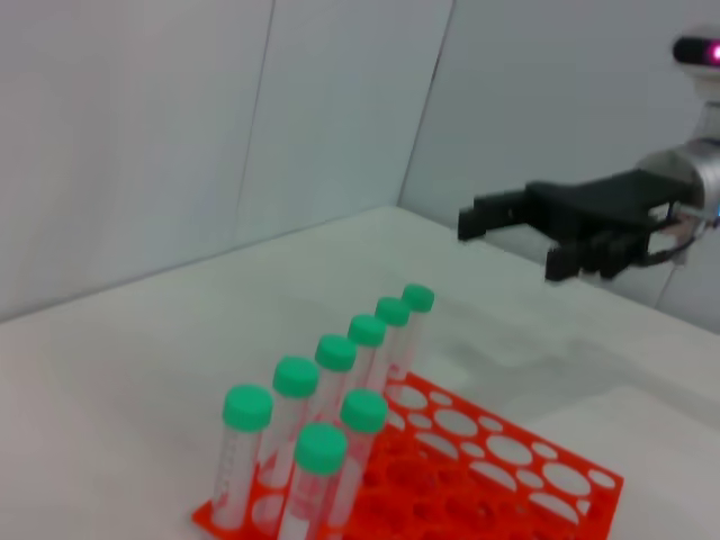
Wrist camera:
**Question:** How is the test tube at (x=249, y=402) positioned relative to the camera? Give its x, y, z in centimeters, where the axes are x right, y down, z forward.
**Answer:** (-4.3, 5.4, 28.7)

